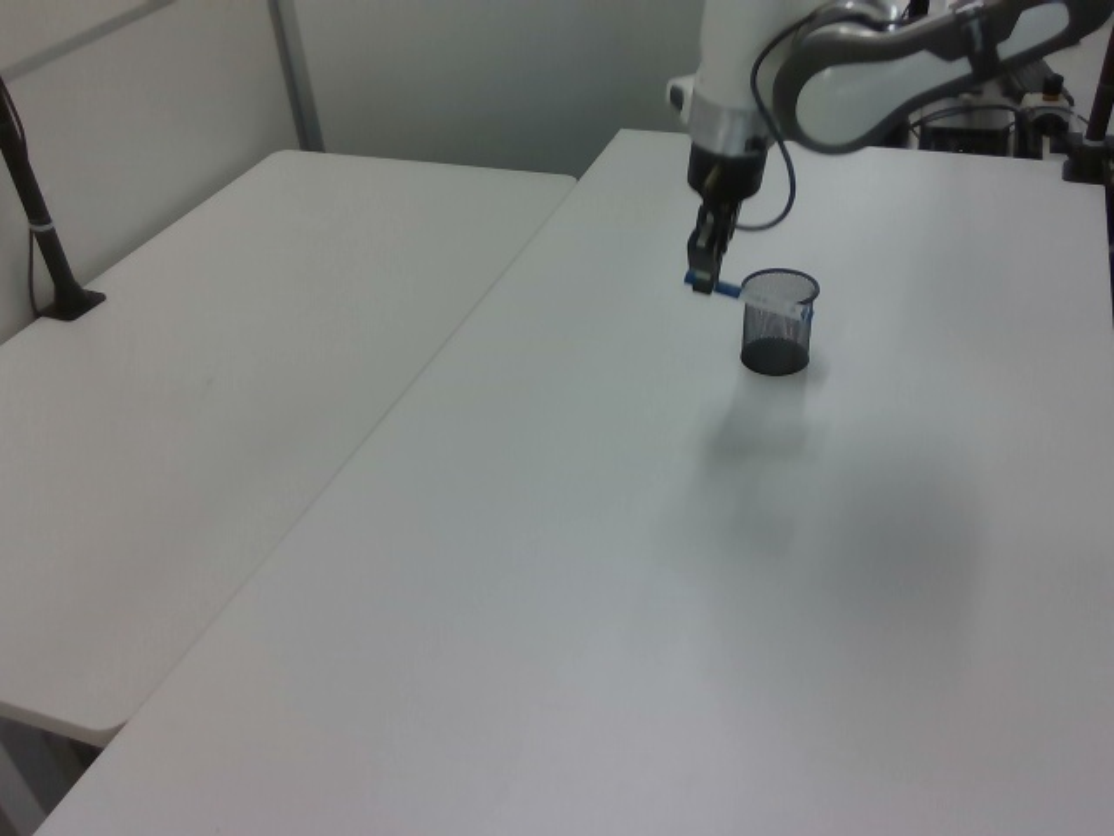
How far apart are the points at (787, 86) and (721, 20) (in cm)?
10.3
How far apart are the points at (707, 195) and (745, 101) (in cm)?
10.8
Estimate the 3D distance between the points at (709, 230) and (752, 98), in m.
0.141
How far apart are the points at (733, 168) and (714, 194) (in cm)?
3.4
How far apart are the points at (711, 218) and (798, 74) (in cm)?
21.6
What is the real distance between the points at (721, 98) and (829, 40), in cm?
13.3
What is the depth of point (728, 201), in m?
1.038
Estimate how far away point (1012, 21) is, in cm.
79.9
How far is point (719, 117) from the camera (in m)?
0.975
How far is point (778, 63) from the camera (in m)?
0.942
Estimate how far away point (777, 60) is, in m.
0.937
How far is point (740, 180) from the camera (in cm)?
102.2
